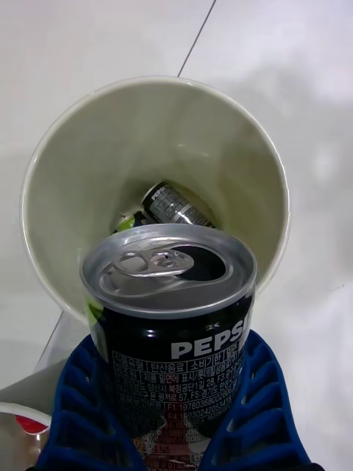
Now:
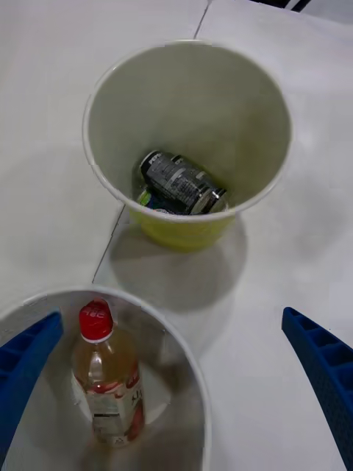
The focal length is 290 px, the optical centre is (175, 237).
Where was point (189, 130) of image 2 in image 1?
[178, 165]
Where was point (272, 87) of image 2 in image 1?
[272, 165]
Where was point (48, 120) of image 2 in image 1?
[26, 118]
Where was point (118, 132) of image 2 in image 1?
[84, 179]
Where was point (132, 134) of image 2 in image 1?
[106, 173]
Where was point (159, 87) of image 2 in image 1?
[137, 126]
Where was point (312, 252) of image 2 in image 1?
[305, 309]
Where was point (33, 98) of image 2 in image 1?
[10, 88]
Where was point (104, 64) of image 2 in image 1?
[96, 49]
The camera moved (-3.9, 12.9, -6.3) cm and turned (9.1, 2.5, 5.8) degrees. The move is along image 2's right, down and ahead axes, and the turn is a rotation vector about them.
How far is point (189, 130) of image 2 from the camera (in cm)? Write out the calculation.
Match in image 1: (178, 165)
Lens distortion: small
Corrected for the turn = (178, 165) rotated by (-9.1, -2.5, -5.8) degrees = (161, 213)
Shift in y = 213 - 130 = 83 px
Pixels from centre = 213 - 237 = -24 px
Depth = (focal length * move down - pixels from centre * move ahead) / shift = (290 * 12.9 - (-24) * (-6.3)) / 83 = (3741 - 151.2) / 83 = 3589.8 / 83 = 43.3 cm
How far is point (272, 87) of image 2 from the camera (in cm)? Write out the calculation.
Match in image 1: (272, 165)
Lens distortion: small
Corrected for the turn = (272, 165) rotated by (-9.1, -2.5, -5.8) degrees = (250, 205)
Shift in y = 205 - 87 = 118 px
Pixels from centre = 205 - 237 = -32 px
Depth = (focal length * move down - pixels from centre * move ahead) / shift = (290 * 12.9 - (-32) * (-6.3)) / 118 = (3741 - 201.6) / 118 = 3539.4 / 118 = 30.0 cm
